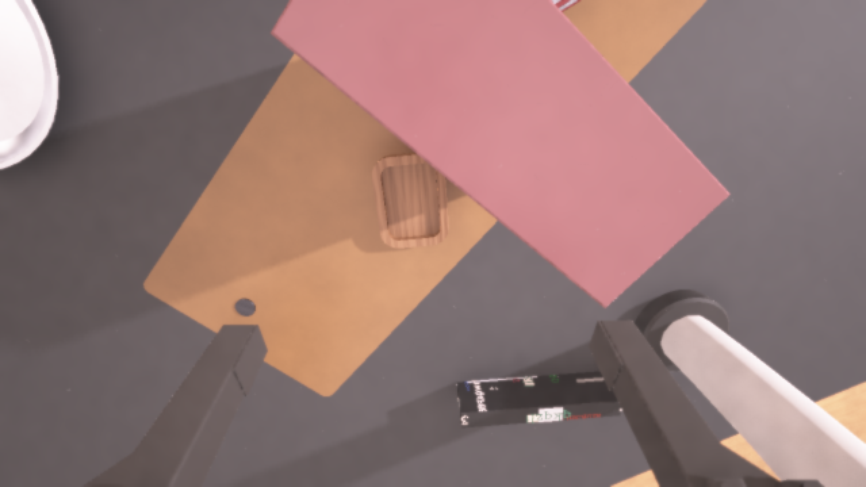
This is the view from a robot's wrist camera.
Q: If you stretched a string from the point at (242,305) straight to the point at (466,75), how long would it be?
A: 34.6 cm
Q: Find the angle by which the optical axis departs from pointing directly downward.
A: 21°
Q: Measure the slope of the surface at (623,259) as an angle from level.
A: 0°
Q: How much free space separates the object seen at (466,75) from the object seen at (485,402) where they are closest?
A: 21.9 cm
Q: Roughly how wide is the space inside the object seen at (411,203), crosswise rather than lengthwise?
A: 4.7 cm
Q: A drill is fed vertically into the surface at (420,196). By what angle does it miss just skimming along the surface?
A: 90°
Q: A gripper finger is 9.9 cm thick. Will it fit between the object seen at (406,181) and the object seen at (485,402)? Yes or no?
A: yes
